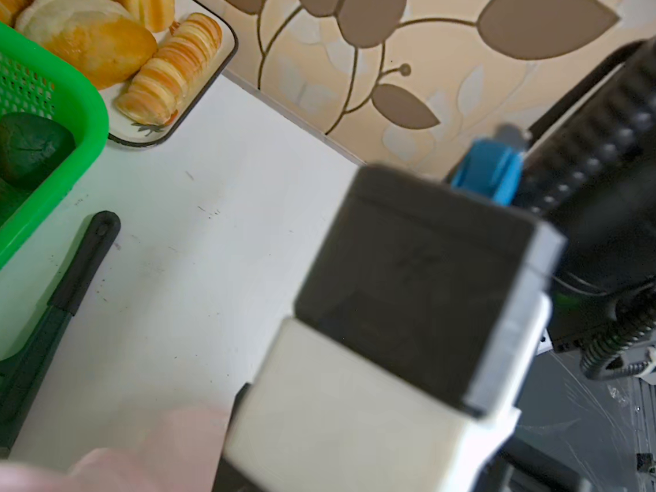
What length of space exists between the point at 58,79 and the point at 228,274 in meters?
0.227

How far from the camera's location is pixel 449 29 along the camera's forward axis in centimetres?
50.4

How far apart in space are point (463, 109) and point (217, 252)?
1.302 ft

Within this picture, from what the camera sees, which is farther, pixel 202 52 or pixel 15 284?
pixel 202 52

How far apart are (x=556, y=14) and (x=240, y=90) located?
0.414 meters

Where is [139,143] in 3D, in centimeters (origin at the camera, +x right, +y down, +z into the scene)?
(-21.2, -10.7, 46.7)

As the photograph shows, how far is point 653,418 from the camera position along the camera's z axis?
2.141 feet

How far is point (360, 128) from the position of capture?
0.657 metres

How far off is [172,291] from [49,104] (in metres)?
0.197

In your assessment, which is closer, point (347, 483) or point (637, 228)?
point (347, 483)

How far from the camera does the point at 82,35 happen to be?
445mm

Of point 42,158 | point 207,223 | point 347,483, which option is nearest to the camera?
point 347,483

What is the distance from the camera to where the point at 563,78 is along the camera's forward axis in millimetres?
493

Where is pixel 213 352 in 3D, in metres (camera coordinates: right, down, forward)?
(-0.120, 0.108, 0.415)

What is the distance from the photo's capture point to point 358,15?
20.99 inches

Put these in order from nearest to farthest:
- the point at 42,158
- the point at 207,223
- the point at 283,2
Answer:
the point at 42,158
the point at 207,223
the point at 283,2

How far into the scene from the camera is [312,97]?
0.647m

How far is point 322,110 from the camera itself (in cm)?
65.8

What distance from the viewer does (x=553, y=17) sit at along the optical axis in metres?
0.452

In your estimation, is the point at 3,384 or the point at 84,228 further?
the point at 84,228

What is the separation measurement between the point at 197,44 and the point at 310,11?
0.514 feet

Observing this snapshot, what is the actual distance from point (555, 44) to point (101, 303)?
58.0cm

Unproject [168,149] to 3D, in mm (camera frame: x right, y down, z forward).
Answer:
(-192, -108, 498)
